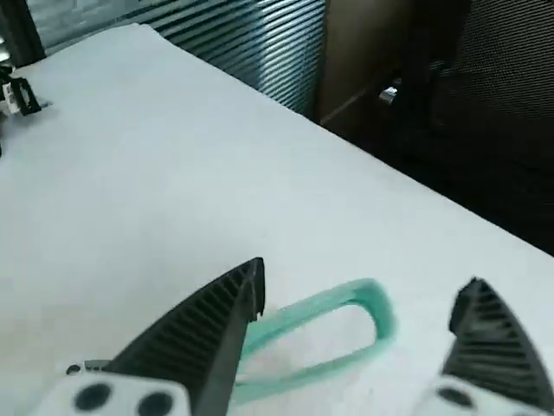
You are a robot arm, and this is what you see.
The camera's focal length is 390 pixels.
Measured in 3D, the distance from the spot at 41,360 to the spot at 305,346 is 21.8 centimetres.
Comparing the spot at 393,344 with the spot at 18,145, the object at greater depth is the spot at 18,145.
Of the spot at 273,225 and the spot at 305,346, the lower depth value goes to the spot at 305,346.
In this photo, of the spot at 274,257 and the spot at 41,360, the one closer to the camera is the spot at 41,360.
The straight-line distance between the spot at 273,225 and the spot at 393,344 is 16.2 centimetres.
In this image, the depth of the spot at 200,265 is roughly 37.7 centimetres.
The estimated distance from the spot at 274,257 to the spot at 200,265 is 7.3 centimetres.
